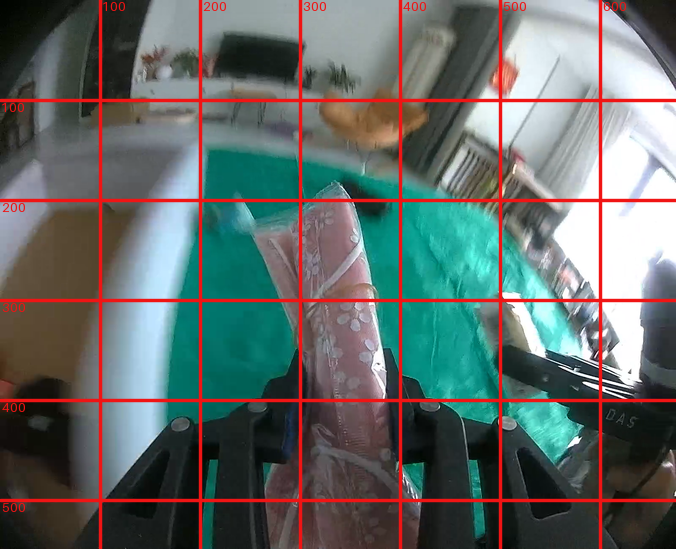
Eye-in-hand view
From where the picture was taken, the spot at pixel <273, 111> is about 2.12 m away.
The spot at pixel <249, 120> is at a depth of 2.09 m.
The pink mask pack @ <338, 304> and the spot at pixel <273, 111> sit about 2.80 m from each other.
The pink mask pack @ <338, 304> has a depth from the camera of 0.10 m.
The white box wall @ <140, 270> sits 0.15 m from the camera.
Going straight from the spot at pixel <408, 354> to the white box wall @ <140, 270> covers 0.28 m.
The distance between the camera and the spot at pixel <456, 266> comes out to 0.46 m.
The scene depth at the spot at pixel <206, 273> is 0.26 m.
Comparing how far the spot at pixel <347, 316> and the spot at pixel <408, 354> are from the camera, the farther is the spot at pixel <408, 354>.
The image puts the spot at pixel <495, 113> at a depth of 1.77 m.
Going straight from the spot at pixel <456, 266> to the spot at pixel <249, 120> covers 2.59 m.
